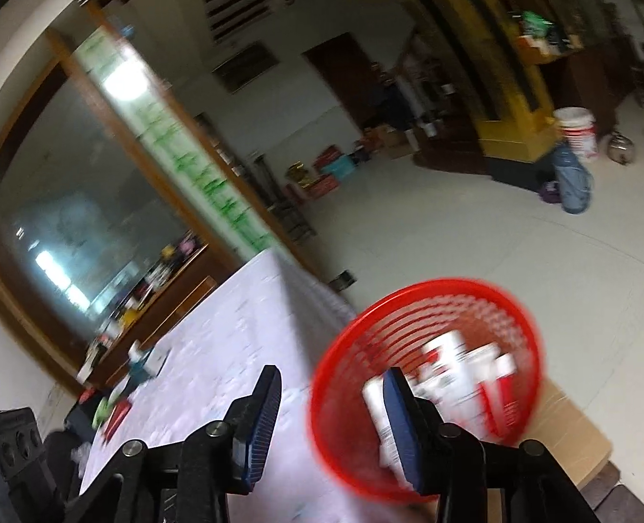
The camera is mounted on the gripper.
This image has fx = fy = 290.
Depth to the table near <241, 350>, please. [inches]
Answer:
19.2 inches
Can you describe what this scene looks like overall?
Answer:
The view is a tilted indoor room with a pale tiled floor, and black gripper jaws at the bottom. A red basket holding white and red items sits beside a surface covered with a white cloth. Behind them are a wood-framed mirror or glass panel, a yellow column and assorted things along the far wall.
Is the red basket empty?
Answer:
No, it has items in it.
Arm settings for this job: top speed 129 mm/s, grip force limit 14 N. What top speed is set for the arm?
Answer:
The arm's top speed is set to 129 mm/s.
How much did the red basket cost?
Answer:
I can't tell the basket's price from a photo.
what depth is the spot at <205, 261> at
[inches]
Answer:
49.1 inches
Taking the point near <465, 364> as the closer one, how much farther is the basket near <431, 284> (inches)?
Answer:
2.5 inches
What's the depth of the point near <139, 374> in this frame (inches)?
Answer:
26.9 inches
